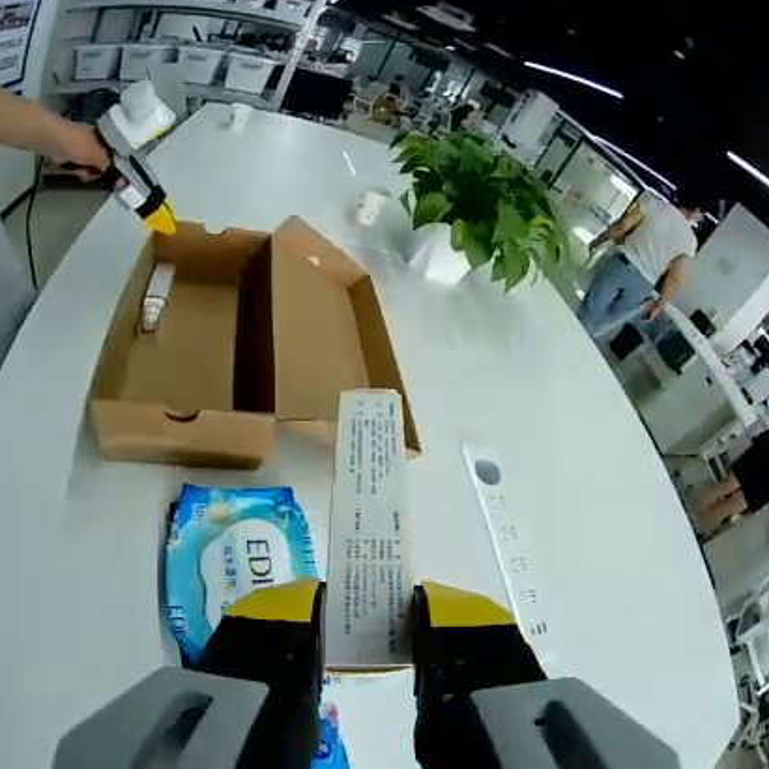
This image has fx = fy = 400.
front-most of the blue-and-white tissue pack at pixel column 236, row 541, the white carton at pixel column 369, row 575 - the white carton
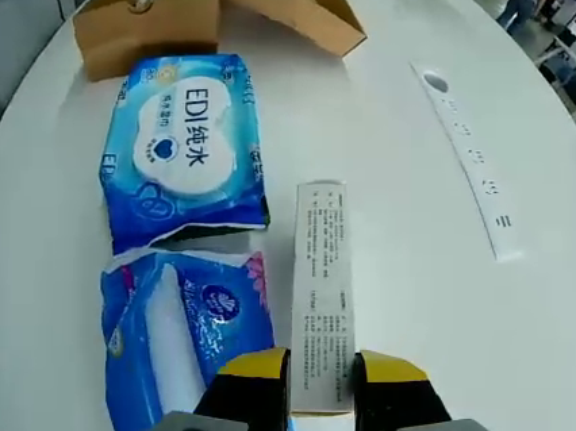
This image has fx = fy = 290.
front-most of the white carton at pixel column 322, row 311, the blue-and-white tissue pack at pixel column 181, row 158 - the white carton
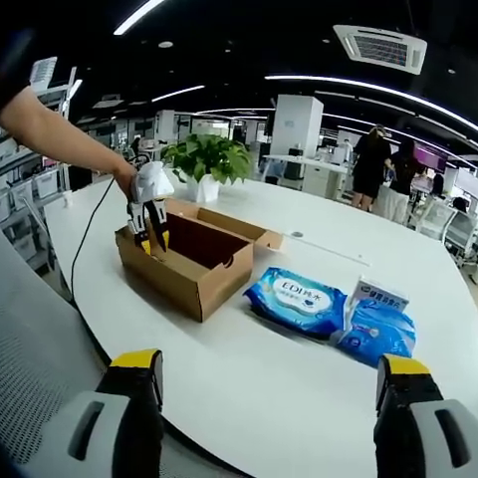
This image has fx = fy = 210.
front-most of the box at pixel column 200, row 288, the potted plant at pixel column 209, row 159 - the box
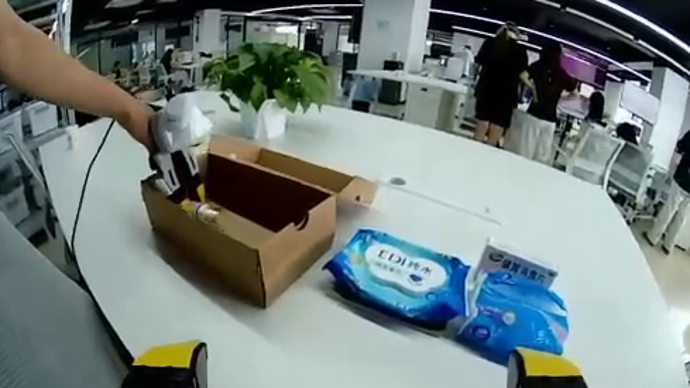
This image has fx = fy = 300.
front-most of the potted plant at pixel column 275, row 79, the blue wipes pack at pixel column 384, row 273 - the blue wipes pack
